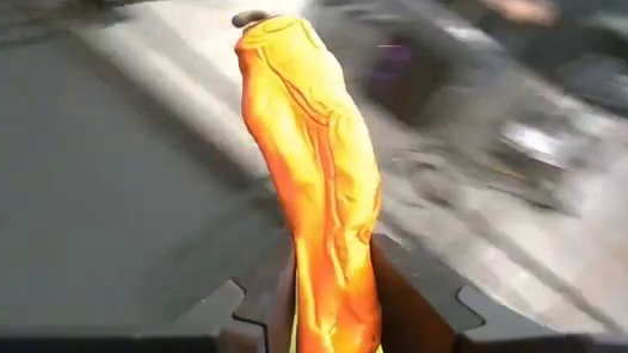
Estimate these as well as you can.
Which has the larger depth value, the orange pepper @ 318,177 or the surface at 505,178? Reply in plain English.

It's the surface at 505,178.

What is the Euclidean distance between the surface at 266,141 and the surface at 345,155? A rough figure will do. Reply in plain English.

They're about 2 centimeters apart.

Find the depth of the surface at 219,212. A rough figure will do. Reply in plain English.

About 37 centimeters from the camera.

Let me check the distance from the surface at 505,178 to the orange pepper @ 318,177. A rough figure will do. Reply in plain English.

My estimate is 278 centimeters.

